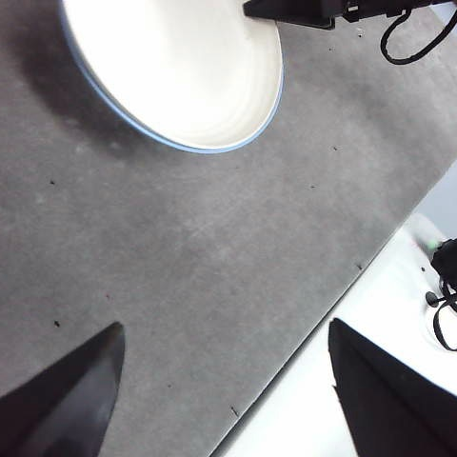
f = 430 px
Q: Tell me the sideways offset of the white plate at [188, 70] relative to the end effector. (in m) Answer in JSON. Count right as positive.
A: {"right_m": -0.04}
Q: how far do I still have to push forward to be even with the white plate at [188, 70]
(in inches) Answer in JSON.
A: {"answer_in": 13}
